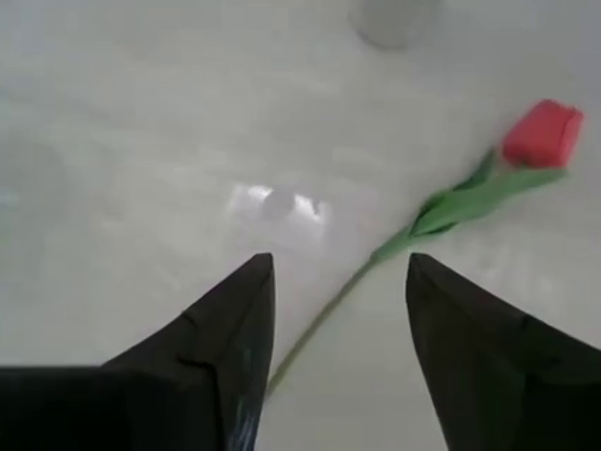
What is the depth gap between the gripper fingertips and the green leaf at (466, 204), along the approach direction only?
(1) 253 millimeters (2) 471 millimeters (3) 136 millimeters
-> (3)
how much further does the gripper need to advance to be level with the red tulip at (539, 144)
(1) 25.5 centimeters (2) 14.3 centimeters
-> (2)
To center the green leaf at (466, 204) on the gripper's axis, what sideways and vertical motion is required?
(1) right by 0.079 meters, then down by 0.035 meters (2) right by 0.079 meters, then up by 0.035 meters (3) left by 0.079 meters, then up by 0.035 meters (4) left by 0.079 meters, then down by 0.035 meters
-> (1)
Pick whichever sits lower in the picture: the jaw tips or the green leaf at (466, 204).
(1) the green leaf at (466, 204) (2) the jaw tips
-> (2)
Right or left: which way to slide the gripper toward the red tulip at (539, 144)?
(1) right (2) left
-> (1)
